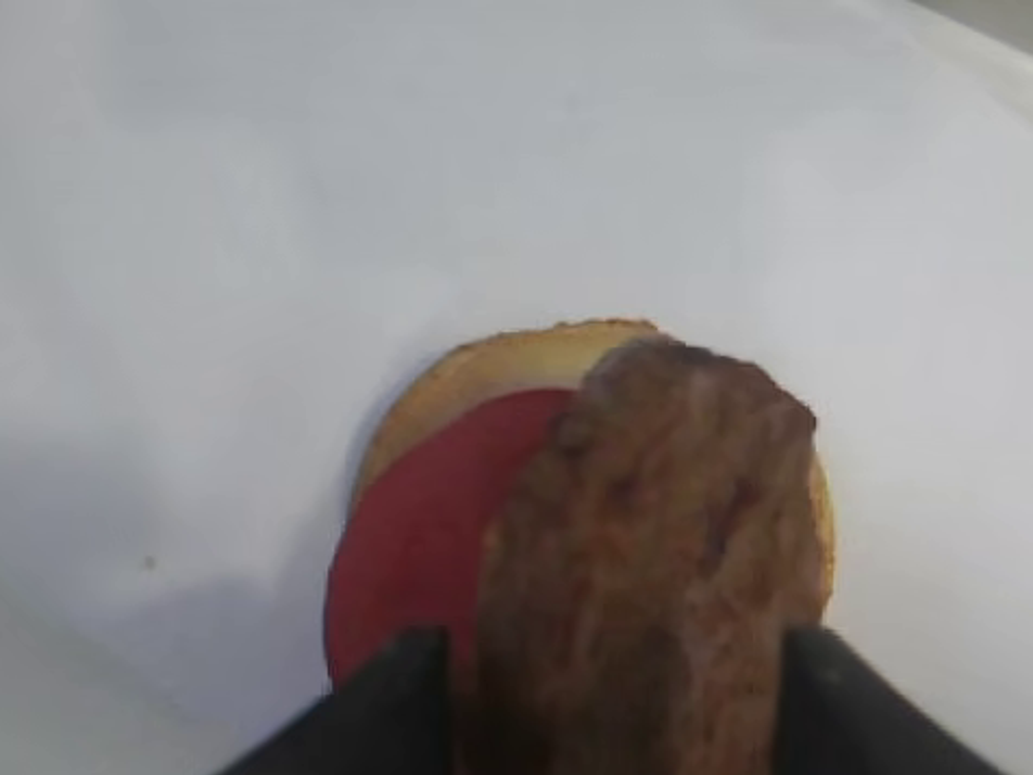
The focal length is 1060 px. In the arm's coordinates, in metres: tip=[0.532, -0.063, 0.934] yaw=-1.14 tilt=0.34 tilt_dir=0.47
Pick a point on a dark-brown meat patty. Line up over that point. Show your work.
Dark-brown meat patty: at (639, 652)
Spot straight below the gripper: (618, 705)
Gap right in the picture ≈ 0.002 m
Gap up in the picture ≈ 0.007 m
Picture right, in the arm's axes = (cos(yaw), sin(yaw)) = (cos(-1.14), sin(-1.14)) = (0.418, -0.909)
Picture up, in the arm's axes = (-sin(yaw), cos(yaw)) = (0.909, 0.418)
Move = gap right × picture right + gap up × picture up = 0.002 × (0.418, -0.909) + 0.007 × (0.909, 0.418) = (0.007, 0.001) m
Target = tip + move = (0.532, -0.063) + (0.007, 0.001) = (0.539, -0.062) m
Length of the move = √(0.007² + 0.001²) = 0.007 m
Already lined up (within 0.02 m)? 0.007 < 0.02, so yes
